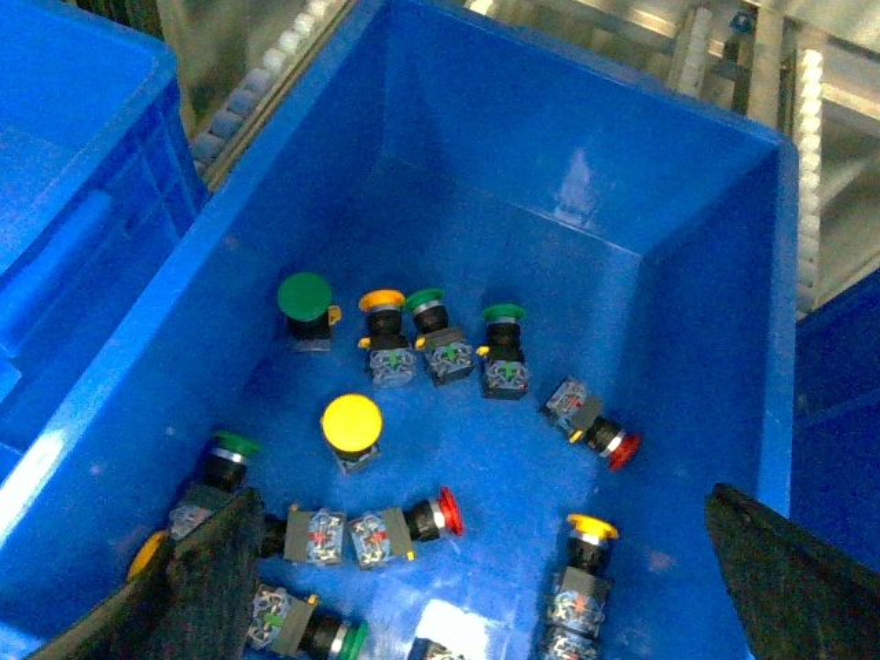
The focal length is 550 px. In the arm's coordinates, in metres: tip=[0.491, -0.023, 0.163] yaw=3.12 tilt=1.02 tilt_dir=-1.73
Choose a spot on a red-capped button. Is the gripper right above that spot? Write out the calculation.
Red-capped button: pixel (451, 510)
Spot straight below the gripper: (345, 571)
Error right in the image ≈ 0.063 m
Error up in the image ≈ 0.037 m
Image right, in the arm's axes = (cos(yaw), sin(yaw)) = (cos(3.12), sin(3.12)) = (-1.000, 0.022)
Image up, in the arm's axes = (-sin(yaw), cos(yaw)) = (-0.022, -1.000)
Move = error right × image right + error up × image up = 0.063 × (-1.000, 0.022) + 0.037 × (-0.022, -1.000) = (-0.064, -0.036) m
New position = tip + move = (0.491, -0.023) + (-0.064, -0.036) = (0.427, -0.059) m
Length of the move = √((-0.064)² + (-0.036)²) = 0.073 m
Lined up (within 0.02 m)? 0.073 ≥ 0.02, so no
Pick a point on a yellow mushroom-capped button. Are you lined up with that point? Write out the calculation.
Yellow mushroom-capped button: pixel (351, 424)
Spot straight below the gripper: (345, 571)
Error right in the image ≈ -0.009 m
Error up in the image ≈ 0.081 m
Image right, in the arm's axes = (cos(yaw), sin(yaw)) = (cos(3.12), sin(3.12)) = (-1.000, 0.022)
Image up, in the arm's axes = (-sin(yaw), cos(yaw)) = (-0.022, -1.000)
Move = error right × image right + error up × image up = -0.009 × (-1.000, 0.022) + 0.081 × (-0.022, -1.000) = (0.007, -0.081) m
New position = tip + move = (0.491, -0.023) + (0.007, -0.081) = (0.498, -0.104) m
Length of the move = √(0.007² + (-0.081)²) = 0.081 m
Lined up (within 0.02 m)? 0.081 ≥ 0.02, so no
